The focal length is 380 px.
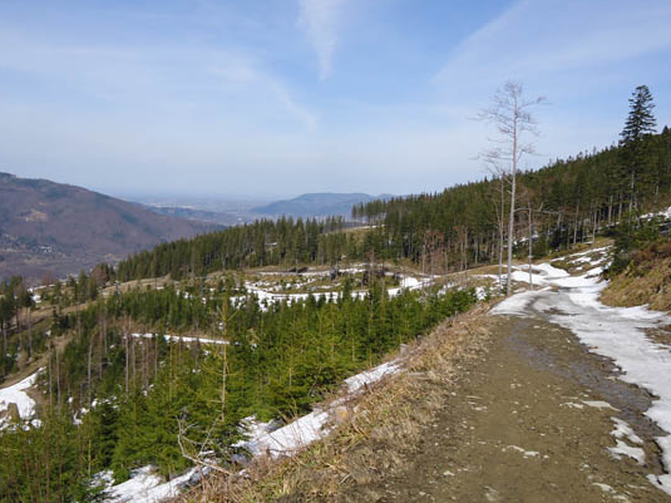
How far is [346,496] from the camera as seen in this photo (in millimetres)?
3667

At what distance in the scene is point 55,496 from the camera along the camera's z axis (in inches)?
754

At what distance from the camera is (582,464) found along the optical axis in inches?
164

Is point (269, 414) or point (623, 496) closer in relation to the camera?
point (623, 496)

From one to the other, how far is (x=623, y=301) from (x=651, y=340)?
950 centimetres

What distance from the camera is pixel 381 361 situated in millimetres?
13725

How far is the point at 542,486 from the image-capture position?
378 cm

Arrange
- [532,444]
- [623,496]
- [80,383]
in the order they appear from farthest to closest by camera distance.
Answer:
[80,383] > [532,444] > [623,496]

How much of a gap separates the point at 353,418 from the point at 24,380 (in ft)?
329

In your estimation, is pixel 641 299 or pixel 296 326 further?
pixel 296 326

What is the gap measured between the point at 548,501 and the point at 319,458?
2367mm

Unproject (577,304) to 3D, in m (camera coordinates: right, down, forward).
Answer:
(12.90, 2.82, 19.72)

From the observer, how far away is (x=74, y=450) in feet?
72.4

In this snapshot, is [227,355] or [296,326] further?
[296,326]

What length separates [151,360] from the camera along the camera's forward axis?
68.0m

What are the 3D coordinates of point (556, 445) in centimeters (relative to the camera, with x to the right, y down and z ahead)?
(272, 240, 461)

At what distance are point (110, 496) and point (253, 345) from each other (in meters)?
13.9

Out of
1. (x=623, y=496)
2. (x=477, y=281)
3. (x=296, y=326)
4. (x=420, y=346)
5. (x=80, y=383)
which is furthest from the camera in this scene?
(x=80, y=383)

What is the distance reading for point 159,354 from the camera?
67.9 meters

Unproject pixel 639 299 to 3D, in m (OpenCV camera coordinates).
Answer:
(13.68, 2.16, 16.59)

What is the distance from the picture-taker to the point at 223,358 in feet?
42.4

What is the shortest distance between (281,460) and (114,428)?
3153 cm

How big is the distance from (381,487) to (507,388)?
12.5ft
